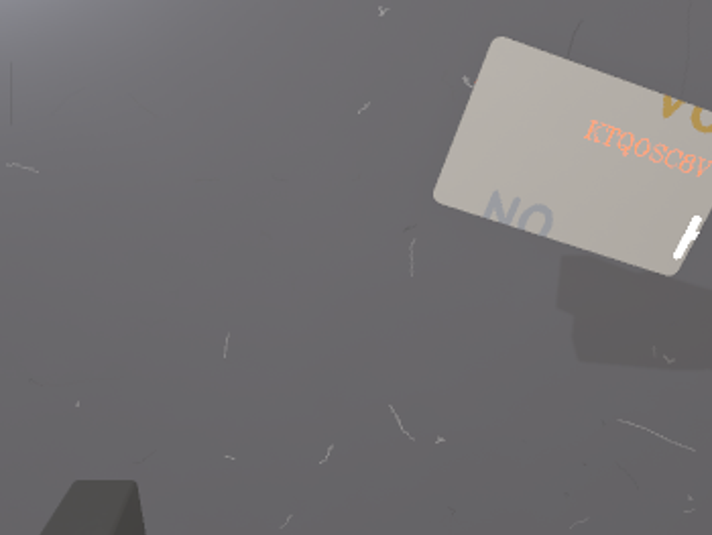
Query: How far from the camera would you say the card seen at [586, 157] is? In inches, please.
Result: 9.5 in
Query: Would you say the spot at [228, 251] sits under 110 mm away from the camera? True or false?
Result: false
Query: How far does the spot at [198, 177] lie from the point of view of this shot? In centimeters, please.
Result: 24.7 cm
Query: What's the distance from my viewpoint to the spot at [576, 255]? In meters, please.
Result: 0.256 m
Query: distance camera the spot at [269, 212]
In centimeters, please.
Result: 25.2 cm
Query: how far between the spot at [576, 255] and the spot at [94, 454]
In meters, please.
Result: 0.183 m
